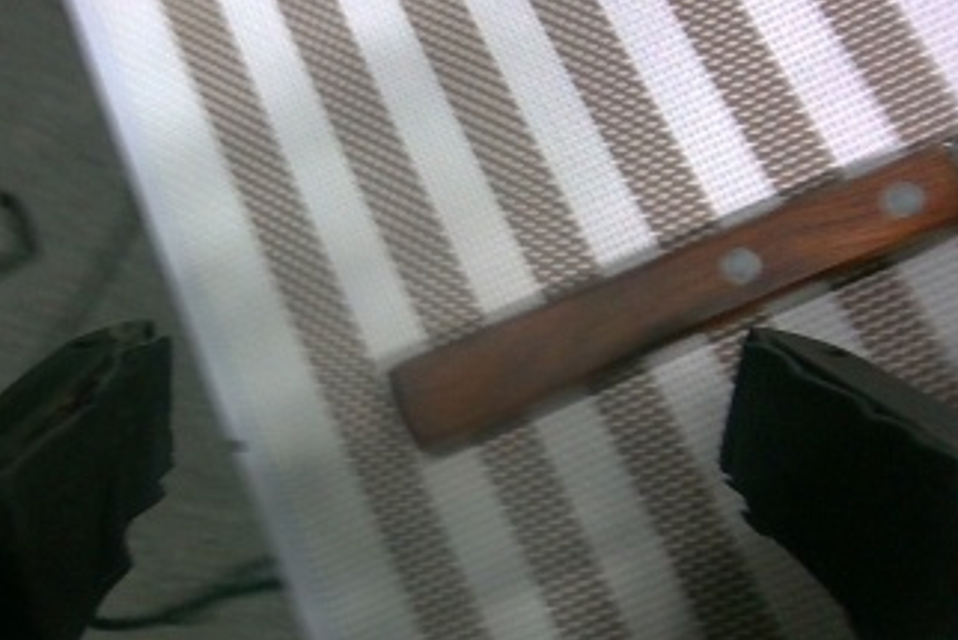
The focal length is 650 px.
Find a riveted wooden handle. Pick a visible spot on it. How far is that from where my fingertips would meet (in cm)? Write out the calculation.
Where the fingertips would meet: at (441, 376), depth: about 11.4 cm
Riveted wooden handle: at (688, 281), depth: about 10.6 cm
Ahead = object depth - fingertip depth = 10.6 - 11.4 = -0.8 cm
Right of the fingertips: about 4.0 cm
Down from the fingertips: about -1.6 cm
Straight-line distance = sqrt(ahead^2 + right^2 + down^2) = sqrt((-0.8)^2 + 4.0^2 + (-1.6)^2) = 4.4 cm
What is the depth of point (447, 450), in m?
0.119
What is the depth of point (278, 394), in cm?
12.5
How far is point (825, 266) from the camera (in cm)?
10.3
